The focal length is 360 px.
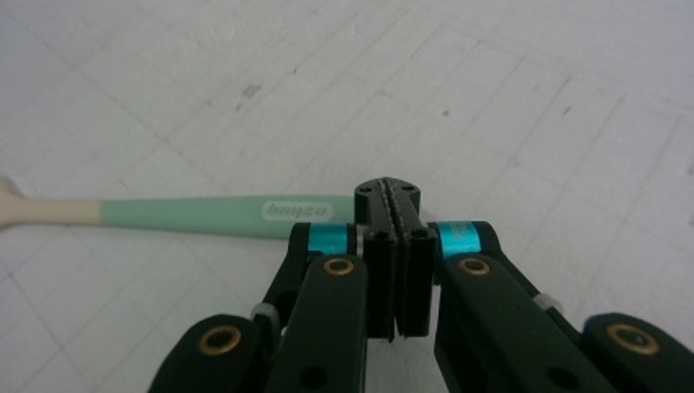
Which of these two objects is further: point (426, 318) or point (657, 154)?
point (657, 154)

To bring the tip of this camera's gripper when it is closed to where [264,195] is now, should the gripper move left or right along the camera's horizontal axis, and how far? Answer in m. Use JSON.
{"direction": "left", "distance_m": 0.039}

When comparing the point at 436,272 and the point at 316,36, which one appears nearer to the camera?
the point at 436,272

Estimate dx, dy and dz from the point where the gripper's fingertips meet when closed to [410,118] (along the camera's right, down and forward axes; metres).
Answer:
(0.016, -0.037, 0.028)

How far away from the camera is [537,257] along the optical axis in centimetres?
11.0

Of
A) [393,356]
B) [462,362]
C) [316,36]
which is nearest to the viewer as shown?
[462,362]

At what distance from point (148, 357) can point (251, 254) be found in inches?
1.70

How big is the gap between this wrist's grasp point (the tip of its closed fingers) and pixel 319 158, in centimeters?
3.7

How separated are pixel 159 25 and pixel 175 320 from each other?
0.15 meters

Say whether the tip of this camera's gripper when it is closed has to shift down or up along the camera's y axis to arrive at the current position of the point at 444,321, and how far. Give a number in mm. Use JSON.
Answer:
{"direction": "down", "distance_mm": 19}

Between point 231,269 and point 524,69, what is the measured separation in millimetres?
138

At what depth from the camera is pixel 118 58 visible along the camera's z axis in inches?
6.93

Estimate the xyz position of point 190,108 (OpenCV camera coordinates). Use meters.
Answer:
(-0.068, -0.038, 0.155)

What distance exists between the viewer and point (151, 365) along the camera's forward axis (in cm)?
10.7

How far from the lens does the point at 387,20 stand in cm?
16.8

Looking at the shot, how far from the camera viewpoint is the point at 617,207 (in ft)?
0.38

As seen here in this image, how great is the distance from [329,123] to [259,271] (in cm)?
6.3

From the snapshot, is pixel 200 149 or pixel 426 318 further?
pixel 200 149

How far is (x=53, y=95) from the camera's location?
0.552 ft

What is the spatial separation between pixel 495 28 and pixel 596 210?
0.302 feet

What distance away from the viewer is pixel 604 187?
0.390 ft

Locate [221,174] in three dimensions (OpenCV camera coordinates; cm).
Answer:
(-4.8, -0.8, 13.7)

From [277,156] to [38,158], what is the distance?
0.347ft

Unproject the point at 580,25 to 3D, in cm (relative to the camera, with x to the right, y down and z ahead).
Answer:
(10.2, -7.5, 15.4)

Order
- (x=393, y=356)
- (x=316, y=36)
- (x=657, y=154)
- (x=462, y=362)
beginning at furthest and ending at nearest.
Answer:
(x=316, y=36) → (x=657, y=154) → (x=393, y=356) → (x=462, y=362)

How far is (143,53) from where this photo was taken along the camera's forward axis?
0.577 feet

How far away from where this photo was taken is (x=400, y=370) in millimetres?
100
